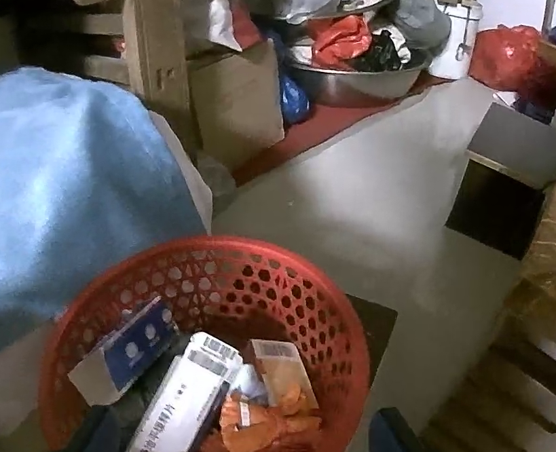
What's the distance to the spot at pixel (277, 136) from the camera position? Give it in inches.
Roughly 45.2 in.
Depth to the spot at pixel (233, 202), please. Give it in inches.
Maybe 37.9 in.
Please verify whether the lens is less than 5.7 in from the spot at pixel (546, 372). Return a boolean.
False
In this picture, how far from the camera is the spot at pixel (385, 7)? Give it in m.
It's roughly 1.227 m from the lens.
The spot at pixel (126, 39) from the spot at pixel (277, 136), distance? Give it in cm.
I'd say 57.2 cm.
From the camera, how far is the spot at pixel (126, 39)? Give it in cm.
I'd estimate 64.2 cm.
